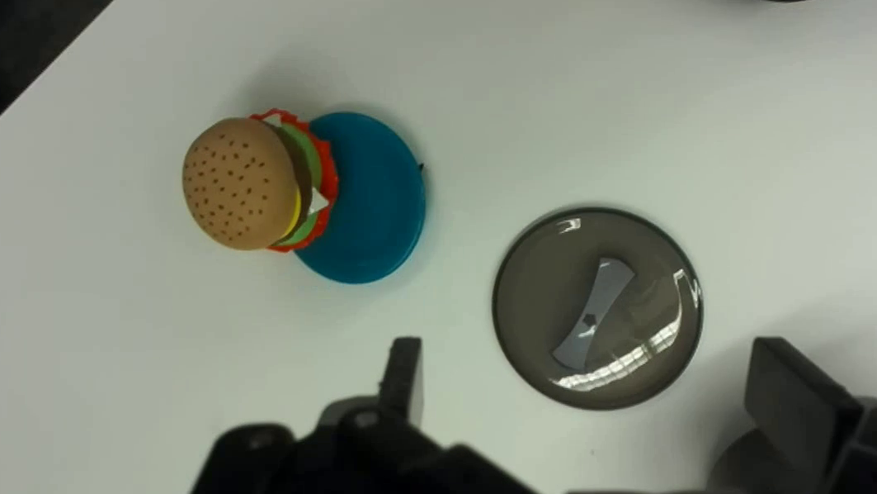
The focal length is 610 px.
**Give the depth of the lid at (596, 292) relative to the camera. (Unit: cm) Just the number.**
33.3

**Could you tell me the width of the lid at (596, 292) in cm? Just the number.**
11.3

